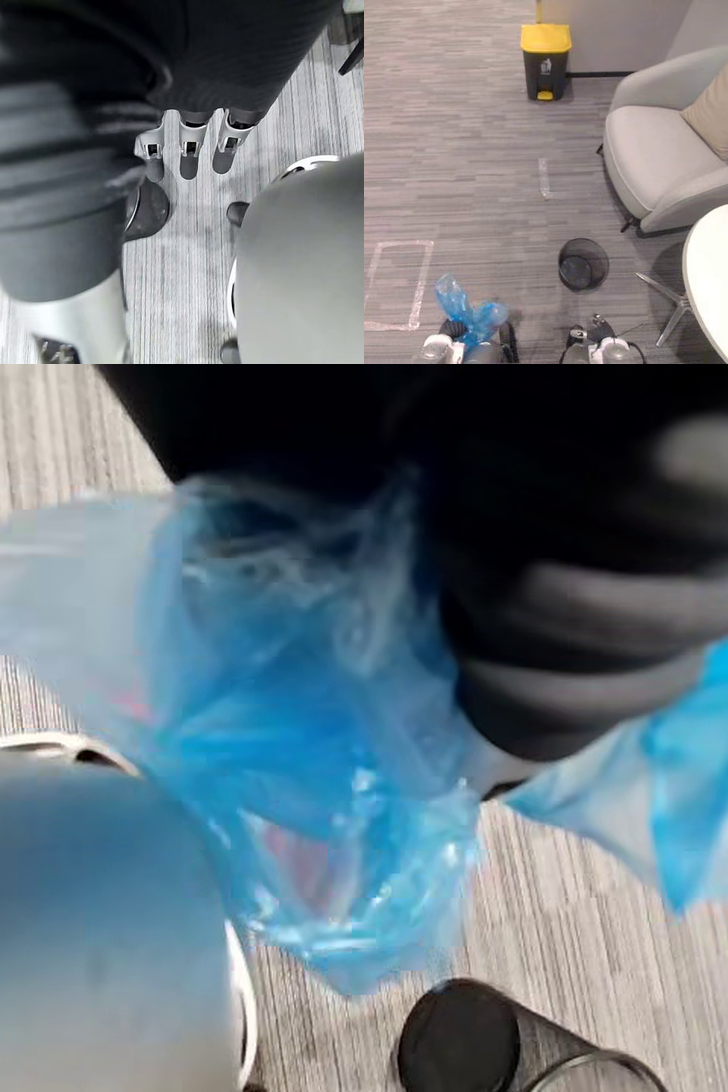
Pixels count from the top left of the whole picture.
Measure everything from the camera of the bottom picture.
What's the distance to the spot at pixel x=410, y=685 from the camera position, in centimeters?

7.1 centimeters

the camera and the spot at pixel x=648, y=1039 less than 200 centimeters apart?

Yes

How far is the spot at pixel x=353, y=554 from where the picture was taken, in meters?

0.068 meters

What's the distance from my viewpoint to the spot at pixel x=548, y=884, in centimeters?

68.0 centimeters

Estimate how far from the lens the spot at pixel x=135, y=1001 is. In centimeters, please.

12.6 centimeters

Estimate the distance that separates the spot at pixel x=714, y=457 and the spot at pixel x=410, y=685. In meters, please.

0.044 meters

